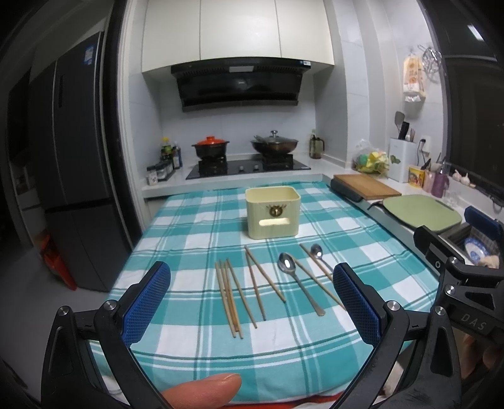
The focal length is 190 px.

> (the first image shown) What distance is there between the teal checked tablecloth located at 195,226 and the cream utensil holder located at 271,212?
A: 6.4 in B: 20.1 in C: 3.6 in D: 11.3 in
D
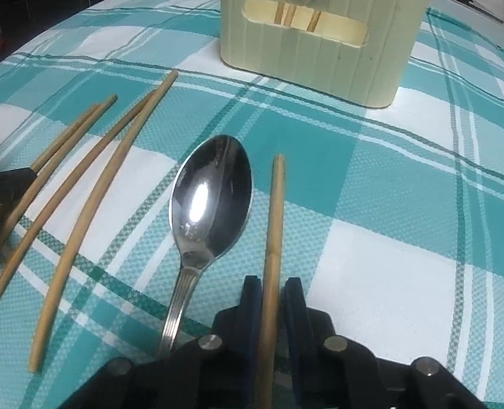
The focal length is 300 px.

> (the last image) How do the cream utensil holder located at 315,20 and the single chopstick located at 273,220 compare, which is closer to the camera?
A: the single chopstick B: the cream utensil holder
A
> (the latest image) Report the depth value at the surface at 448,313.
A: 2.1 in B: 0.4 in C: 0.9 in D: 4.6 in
D
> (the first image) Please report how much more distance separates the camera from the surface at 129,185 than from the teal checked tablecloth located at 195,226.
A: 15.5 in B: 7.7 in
B
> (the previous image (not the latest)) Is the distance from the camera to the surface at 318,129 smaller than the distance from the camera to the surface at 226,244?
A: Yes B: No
B
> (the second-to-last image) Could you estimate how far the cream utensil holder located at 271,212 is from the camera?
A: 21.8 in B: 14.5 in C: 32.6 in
A
